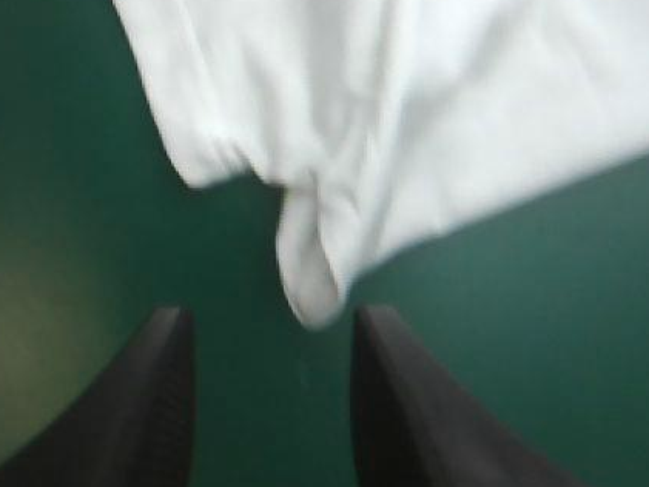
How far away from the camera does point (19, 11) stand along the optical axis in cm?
24.7

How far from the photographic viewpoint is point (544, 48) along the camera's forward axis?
25.7 centimetres

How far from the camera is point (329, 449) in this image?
276 mm

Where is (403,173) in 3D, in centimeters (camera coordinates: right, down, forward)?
(2.7, -2.4, 26.2)

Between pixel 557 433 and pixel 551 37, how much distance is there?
0.135 metres

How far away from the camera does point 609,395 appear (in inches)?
10.94

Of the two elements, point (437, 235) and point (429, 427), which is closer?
point (429, 427)

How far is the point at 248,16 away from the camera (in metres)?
0.249

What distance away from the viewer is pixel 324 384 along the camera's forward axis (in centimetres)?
27.3

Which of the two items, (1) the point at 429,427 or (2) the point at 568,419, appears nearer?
(1) the point at 429,427

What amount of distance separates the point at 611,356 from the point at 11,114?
22.2 centimetres

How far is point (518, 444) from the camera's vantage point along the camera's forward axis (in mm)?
84

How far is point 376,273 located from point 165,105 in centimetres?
9.3

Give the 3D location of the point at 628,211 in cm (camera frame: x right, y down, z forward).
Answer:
(10.3, -1.1, 26.9)

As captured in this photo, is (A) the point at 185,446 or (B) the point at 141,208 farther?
(B) the point at 141,208

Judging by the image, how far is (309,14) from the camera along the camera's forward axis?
0.247m

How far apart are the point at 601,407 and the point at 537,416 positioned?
2.2 cm

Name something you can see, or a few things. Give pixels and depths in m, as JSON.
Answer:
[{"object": "T-shirt", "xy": [446, 30], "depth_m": 0.250}]
